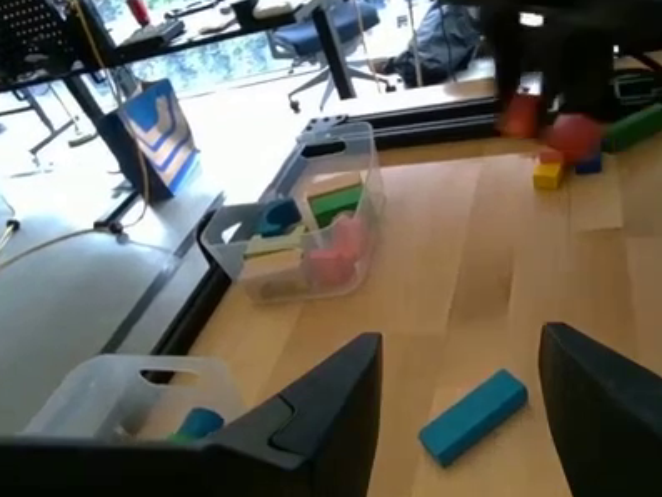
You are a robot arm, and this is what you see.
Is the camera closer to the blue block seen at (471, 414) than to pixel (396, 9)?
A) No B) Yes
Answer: B) Yes
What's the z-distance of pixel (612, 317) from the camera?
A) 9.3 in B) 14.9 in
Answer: B) 14.9 in
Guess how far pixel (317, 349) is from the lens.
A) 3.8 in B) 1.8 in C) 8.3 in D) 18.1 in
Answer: D) 18.1 in
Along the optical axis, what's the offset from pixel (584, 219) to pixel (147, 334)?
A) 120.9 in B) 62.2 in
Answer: B) 62.2 in
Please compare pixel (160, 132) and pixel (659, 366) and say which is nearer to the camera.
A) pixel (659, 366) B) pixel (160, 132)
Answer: A) pixel (659, 366)
